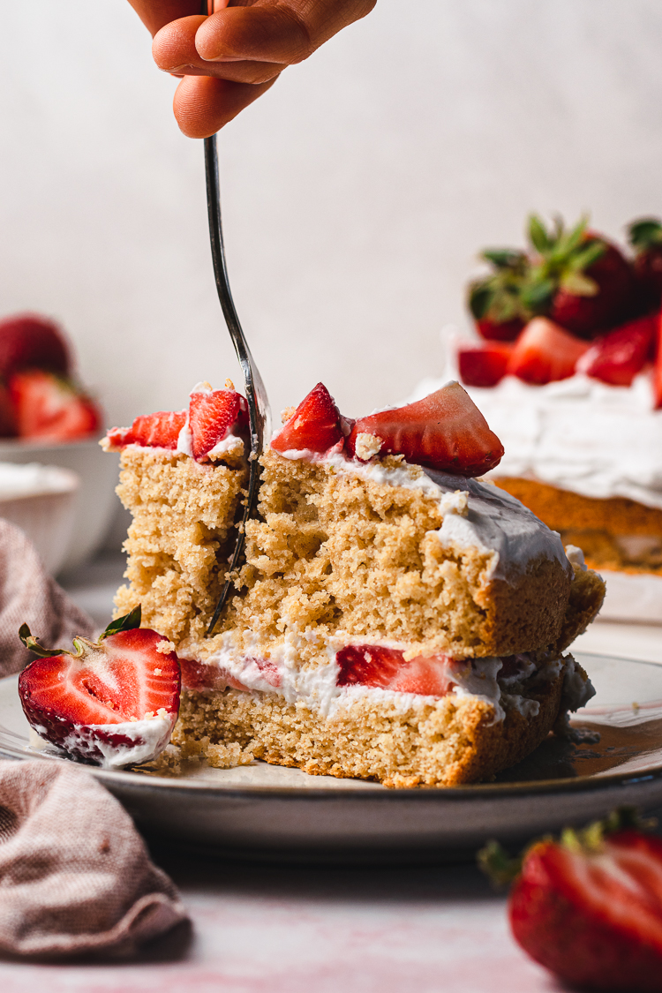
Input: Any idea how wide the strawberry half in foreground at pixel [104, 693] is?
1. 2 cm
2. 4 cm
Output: 2. 4 cm
